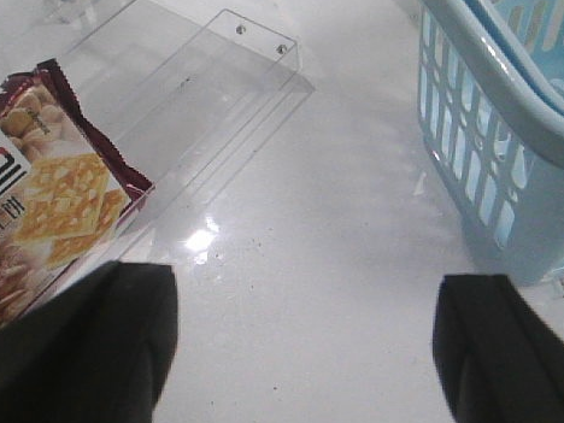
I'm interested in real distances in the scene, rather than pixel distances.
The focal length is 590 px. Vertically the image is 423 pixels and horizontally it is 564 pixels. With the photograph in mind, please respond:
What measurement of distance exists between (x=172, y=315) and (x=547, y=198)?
0.770 ft

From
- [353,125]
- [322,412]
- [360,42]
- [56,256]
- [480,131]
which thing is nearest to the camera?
[480,131]

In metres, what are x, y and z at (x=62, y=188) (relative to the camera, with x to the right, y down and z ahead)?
(-0.134, -0.014, 0.370)

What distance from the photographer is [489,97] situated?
0.827 ft

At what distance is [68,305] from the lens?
0.094 metres

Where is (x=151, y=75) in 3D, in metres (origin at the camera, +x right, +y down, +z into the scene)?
(-0.114, -0.119, 0.516)

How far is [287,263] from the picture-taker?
0.411 meters

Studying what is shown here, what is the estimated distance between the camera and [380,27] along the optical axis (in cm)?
52.6

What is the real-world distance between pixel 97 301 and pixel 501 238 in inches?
12.24

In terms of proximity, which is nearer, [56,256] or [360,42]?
[56,256]

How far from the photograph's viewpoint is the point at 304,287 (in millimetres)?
401

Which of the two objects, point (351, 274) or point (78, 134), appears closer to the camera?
point (78, 134)

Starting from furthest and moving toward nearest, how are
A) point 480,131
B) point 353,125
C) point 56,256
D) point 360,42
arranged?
point 360,42 → point 353,125 → point 56,256 → point 480,131

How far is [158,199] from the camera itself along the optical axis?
1.465ft

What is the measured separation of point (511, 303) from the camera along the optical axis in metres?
0.098

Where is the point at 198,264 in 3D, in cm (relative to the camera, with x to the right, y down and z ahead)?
(-5.8, 3.6, 41.6)

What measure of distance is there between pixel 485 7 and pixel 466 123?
96 mm

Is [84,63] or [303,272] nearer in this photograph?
[303,272]

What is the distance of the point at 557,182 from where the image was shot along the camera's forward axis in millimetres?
273

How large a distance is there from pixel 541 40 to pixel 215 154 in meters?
0.270

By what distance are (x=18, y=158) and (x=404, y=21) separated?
35.1 centimetres

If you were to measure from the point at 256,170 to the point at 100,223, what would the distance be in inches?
4.71

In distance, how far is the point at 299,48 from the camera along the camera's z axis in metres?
0.520
